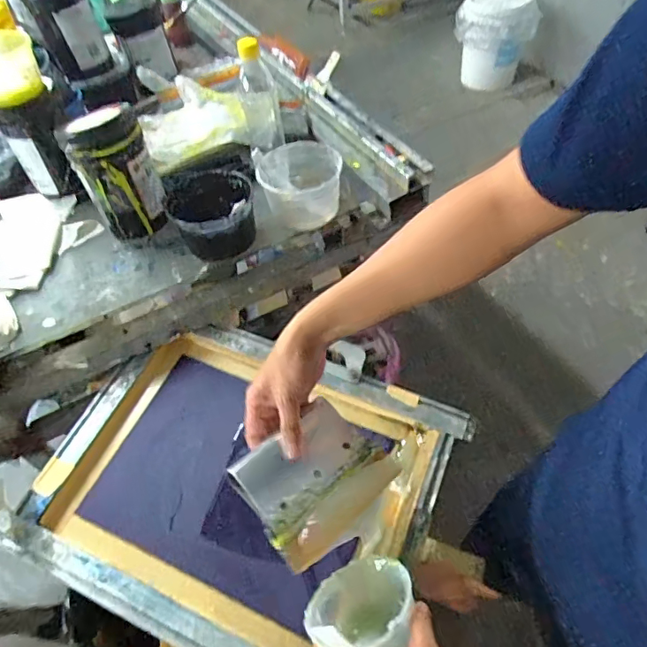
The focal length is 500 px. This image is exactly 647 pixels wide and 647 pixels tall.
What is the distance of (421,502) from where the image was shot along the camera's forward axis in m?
0.64

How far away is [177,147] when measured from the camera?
0.90 m

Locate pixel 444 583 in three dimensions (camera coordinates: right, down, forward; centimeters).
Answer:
(14.3, 30.8, 59.2)

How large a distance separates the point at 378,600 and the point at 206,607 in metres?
0.21

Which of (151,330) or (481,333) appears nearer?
(151,330)

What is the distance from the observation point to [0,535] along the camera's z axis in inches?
25.44

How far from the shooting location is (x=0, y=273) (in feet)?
2.53

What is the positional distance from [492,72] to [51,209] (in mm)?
2195

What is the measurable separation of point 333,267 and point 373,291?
362 millimetres

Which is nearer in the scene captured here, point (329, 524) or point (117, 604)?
point (329, 524)

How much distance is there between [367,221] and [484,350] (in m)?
1.19

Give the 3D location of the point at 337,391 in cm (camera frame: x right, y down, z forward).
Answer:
(2.0, 9.9, 73.4)

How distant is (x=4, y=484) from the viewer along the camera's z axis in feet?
3.26

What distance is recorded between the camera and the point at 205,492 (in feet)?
2.29

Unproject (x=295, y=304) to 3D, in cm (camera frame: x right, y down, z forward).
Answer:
(-4.8, -3.3, 86.6)

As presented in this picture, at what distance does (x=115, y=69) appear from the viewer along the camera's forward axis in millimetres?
1105

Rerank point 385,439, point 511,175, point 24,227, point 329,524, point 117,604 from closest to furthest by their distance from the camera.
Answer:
1. point 511,175
2. point 329,524
3. point 117,604
4. point 385,439
5. point 24,227

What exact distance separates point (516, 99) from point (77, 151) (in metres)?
2.34

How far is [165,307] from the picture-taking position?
0.76m

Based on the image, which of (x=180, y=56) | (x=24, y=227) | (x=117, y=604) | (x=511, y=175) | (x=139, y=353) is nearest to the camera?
(x=511, y=175)

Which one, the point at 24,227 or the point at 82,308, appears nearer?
the point at 82,308

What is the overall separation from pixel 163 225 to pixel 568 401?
1.56m

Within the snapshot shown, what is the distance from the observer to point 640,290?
5.765 feet
